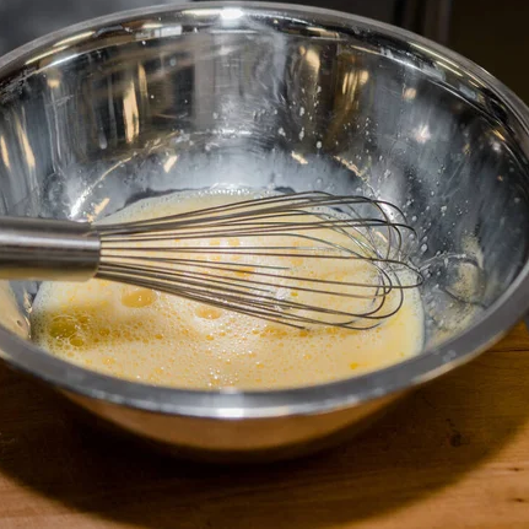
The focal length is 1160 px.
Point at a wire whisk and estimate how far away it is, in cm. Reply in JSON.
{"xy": [273, 258], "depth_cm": 61.9}
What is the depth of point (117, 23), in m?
0.61
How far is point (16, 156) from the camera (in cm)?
59.6
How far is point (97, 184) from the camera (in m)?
0.65
